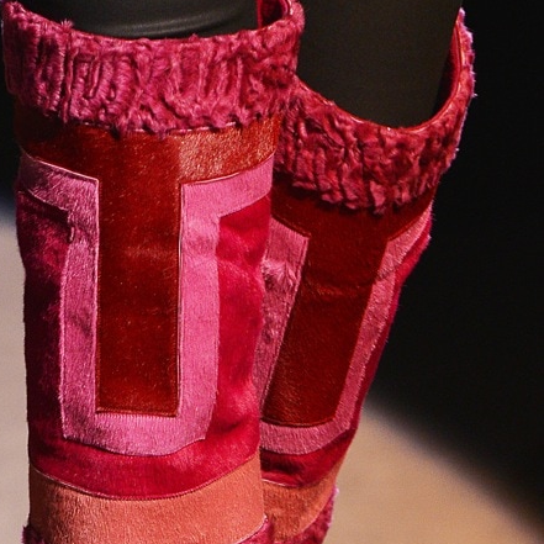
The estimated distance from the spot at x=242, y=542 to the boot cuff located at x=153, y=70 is 0.9 feet.
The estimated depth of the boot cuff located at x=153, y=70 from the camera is 4.5 feet.
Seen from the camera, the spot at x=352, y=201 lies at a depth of 5.0 feet.
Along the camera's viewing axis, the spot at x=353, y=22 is 5.1 feet out.
